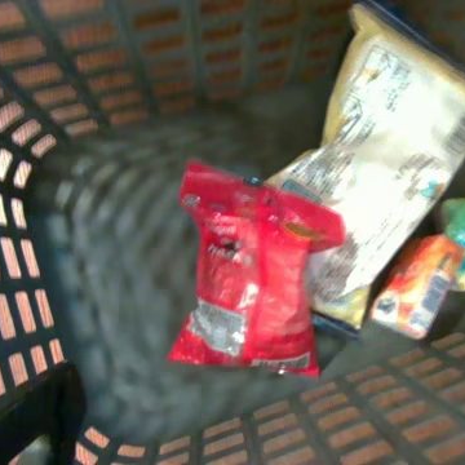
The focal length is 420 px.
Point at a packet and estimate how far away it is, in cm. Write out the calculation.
Position in the image: (420, 279)
Edge pixels: (394, 330), (442, 236)
Apparent span = √((442 - 394)² + (330 - 236)²) = 106 px
Actual span ≈ 7.7 cm
Distance from the camera = focal length · actual span / apparent span = 420 · 7.7 / 106 = 30.5 cm
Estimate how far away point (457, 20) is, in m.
0.311
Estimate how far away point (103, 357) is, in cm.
30.9
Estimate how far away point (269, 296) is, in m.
0.272
